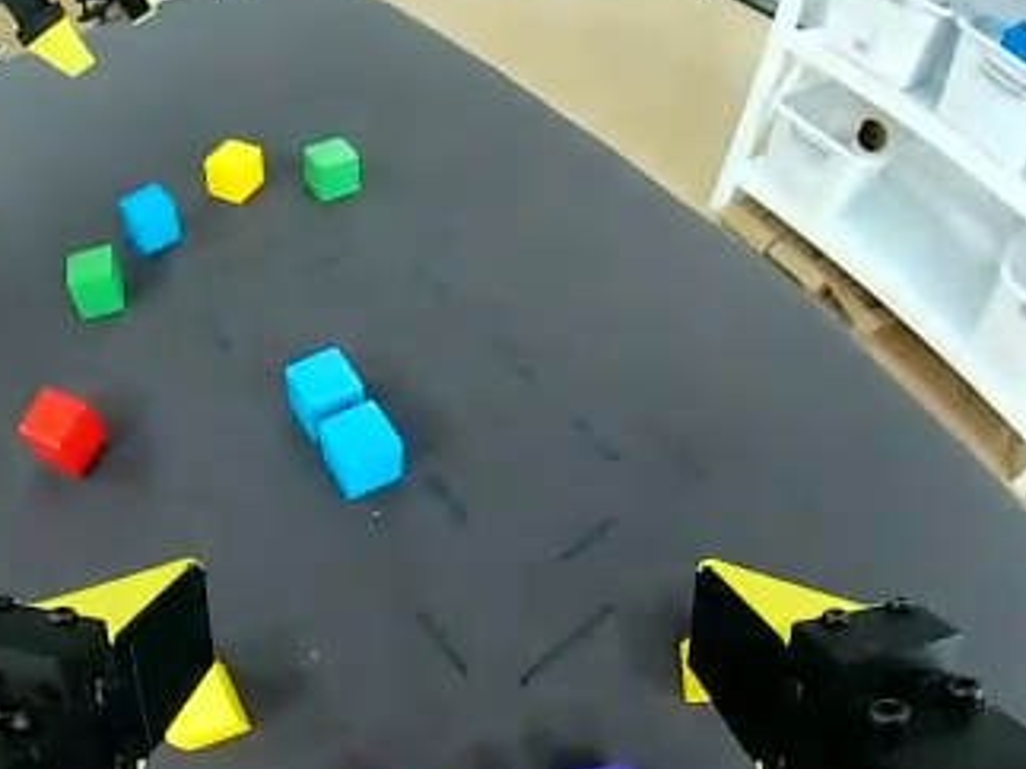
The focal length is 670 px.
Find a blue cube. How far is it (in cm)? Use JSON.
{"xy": [360, 440], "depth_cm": 30.1}
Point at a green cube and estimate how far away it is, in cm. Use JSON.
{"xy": [331, 160], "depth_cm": 44.3}
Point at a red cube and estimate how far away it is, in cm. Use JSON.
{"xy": [61, 424], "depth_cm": 28.5}
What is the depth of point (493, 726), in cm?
24.8
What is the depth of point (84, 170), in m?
0.465
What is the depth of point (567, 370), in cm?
37.9
